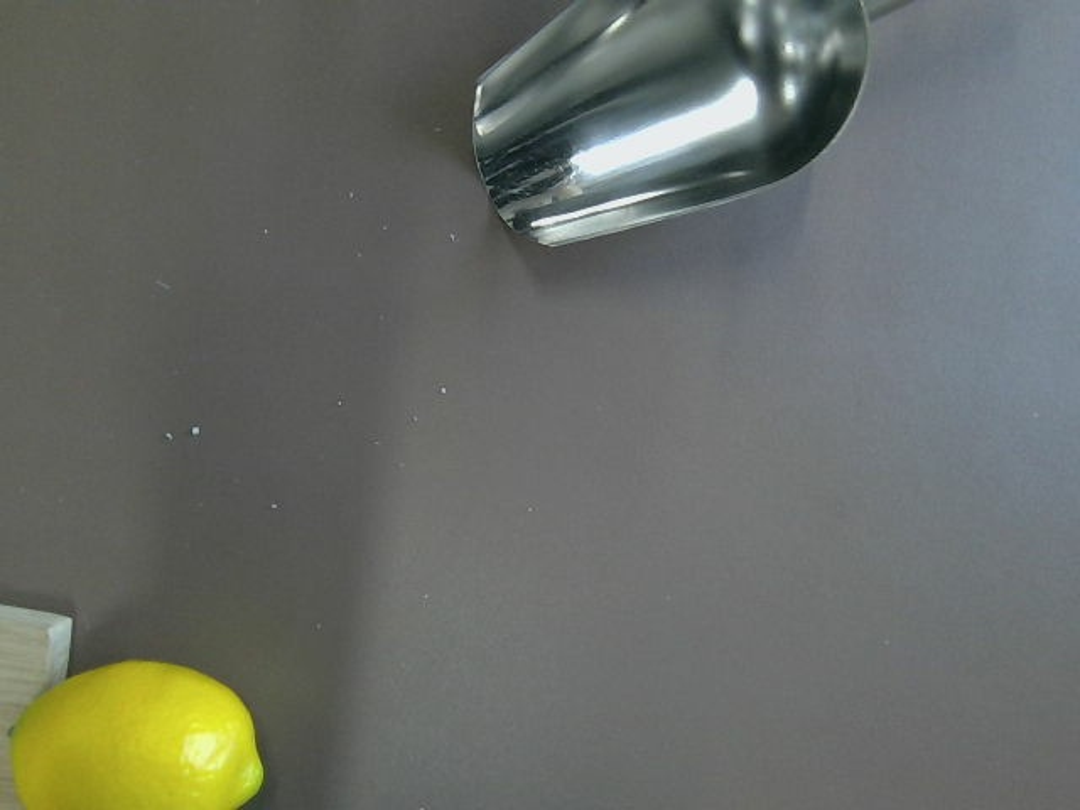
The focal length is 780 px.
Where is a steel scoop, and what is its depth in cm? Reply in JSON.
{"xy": [674, 112], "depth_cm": 29.4}
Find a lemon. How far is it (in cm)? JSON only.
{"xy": [135, 739], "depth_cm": 27.6}
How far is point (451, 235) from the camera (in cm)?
32.1
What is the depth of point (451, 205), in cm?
32.0
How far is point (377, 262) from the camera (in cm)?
32.0
